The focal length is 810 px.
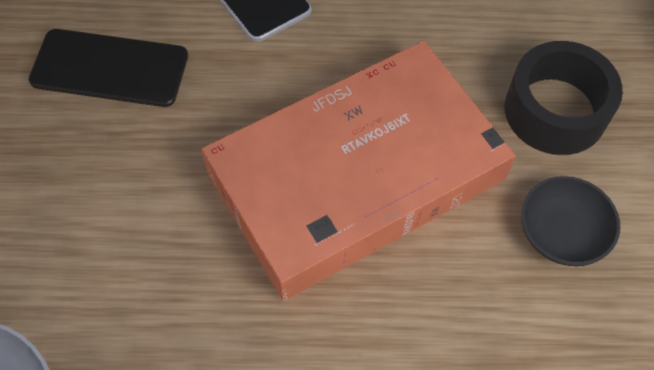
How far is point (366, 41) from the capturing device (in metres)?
0.851

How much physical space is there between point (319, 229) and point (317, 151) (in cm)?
7.7

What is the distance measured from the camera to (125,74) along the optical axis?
2.686 feet

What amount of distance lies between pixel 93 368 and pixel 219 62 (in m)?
0.332

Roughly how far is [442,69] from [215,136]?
0.230m

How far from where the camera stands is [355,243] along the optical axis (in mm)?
694

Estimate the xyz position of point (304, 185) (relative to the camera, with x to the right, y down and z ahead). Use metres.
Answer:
(-0.020, 0.000, 0.718)

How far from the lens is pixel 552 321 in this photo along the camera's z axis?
0.712 metres

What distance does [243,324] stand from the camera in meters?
0.708

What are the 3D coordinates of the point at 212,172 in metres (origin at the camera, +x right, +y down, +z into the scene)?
(-0.105, -0.011, 0.741)

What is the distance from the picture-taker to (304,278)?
69.8 centimetres

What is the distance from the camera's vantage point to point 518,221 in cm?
75.7

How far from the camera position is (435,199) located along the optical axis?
714 mm

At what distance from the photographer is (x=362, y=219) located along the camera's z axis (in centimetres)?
70.3

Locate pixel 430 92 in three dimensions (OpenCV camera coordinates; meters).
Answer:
(0.097, -0.088, 0.765)
